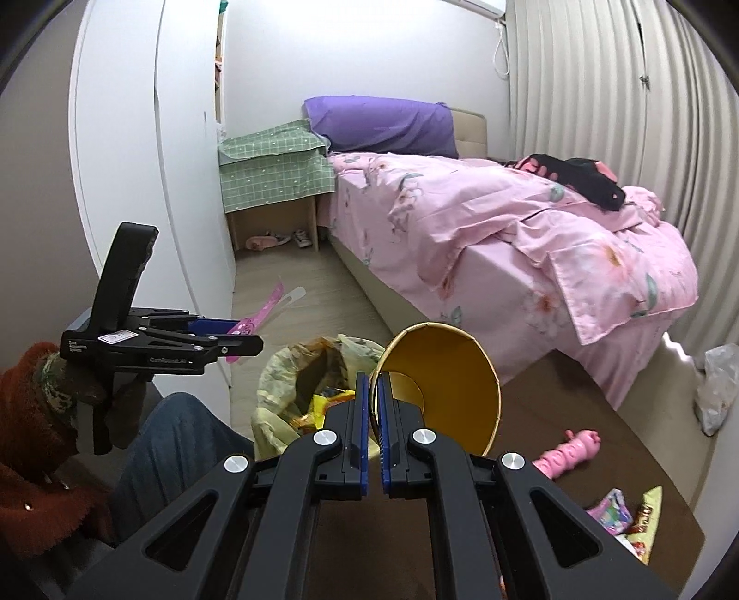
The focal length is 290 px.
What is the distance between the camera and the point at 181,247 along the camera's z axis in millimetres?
662

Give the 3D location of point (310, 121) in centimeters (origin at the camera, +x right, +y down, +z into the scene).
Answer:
(-41.1, -129.9, 162.0)

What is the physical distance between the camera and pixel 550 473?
227mm

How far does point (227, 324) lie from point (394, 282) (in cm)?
80.7

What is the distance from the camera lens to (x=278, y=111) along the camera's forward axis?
5.232 ft

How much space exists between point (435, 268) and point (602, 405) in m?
0.484

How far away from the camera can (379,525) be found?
218mm

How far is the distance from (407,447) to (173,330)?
9.79 inches

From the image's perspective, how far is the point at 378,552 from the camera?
0.195 m

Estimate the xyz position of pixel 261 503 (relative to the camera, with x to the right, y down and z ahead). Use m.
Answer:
(-0.030, 0.053, 0.062)

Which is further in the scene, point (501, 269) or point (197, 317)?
point (501, 269)

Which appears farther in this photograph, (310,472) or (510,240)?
(510,240)

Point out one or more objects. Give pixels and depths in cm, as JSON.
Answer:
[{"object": "wrapper", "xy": [259, 314], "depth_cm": 25.0}, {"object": "bag", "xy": [277, 379], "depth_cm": 38.9}, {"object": "pink toy", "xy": [573, 450], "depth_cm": 24.1}]

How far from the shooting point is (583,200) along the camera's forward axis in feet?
1.821

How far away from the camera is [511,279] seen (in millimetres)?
508

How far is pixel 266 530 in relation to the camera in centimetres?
4.3

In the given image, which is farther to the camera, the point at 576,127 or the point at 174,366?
the point at 576,127

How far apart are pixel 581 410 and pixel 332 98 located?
220.8cm
